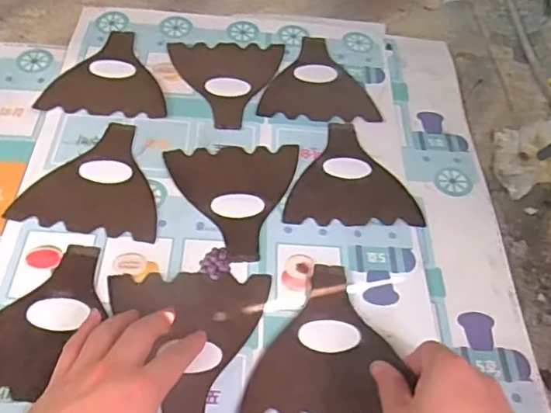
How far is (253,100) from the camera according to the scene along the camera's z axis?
60.0 centimetres

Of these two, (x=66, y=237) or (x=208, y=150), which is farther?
(x=208, y=150)

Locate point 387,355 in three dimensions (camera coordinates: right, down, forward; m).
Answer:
(0.088, 0.117, 0.422)

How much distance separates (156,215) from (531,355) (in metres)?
0.349

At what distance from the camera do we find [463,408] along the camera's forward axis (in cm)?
32.6

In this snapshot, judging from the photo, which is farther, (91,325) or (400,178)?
(400,178)

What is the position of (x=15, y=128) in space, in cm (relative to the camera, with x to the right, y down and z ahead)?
(-26.7, -8.0, 55.4)

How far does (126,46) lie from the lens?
0.631m

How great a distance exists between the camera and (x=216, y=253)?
1.596 ft

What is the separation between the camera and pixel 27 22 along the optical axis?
64.1 cm

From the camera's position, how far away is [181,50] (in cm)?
63.5

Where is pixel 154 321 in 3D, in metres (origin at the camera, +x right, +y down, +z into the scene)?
(-0.090, 0.085, 0.402)

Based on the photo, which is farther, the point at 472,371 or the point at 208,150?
the point at 208,150

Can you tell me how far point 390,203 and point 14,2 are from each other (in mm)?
492

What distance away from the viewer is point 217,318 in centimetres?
44.7

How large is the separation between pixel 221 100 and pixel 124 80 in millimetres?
111

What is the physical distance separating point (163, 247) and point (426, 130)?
0.318 meters

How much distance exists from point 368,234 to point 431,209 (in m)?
0.077

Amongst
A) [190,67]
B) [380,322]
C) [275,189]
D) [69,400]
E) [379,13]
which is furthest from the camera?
[379,13]

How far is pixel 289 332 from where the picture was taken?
44.1 cm

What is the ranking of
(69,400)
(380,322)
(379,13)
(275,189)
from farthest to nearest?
1. (379,13)
2. (275,189)
3. (380,322)
4. (69,400)

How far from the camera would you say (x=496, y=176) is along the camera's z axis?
1.850ft

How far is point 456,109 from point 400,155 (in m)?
0.110
